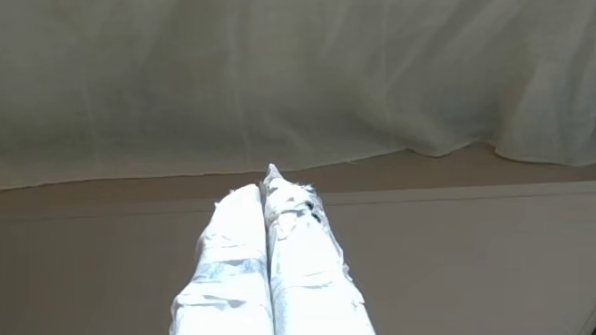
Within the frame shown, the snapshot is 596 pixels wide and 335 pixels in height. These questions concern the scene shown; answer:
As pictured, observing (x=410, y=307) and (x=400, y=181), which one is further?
(x=410, y=307)

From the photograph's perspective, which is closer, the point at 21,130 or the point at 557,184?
the point at 21,130

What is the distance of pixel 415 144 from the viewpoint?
0.63m

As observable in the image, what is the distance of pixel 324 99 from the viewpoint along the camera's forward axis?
602 mm

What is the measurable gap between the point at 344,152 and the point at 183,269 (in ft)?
0.67

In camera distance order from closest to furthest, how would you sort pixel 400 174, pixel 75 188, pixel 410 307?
pixel 75 188 < pixel 400 174 < pixel 410 307

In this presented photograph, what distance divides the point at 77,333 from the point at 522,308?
525 millimetres

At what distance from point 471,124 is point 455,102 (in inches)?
1.23

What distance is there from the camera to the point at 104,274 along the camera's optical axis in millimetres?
585

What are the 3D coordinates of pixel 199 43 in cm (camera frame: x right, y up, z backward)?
(-9.5, 11.7, -56.0)

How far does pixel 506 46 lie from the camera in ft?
2.00

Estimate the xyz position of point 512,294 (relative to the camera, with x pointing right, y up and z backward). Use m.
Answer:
(0.247, -0.149, -0.703)

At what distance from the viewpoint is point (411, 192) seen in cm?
59.2

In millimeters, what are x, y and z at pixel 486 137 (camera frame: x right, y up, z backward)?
(193, 29, -647)

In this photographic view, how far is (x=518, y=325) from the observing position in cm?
73.7

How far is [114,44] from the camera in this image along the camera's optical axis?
21.59 inches

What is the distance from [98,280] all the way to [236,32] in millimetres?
290

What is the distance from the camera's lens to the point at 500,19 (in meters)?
0.60

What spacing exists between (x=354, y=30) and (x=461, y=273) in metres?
0.29

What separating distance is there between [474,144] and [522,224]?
0.315ft

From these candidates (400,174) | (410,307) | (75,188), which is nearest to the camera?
(75,188)

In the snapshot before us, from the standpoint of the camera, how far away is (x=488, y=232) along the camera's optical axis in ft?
2.09
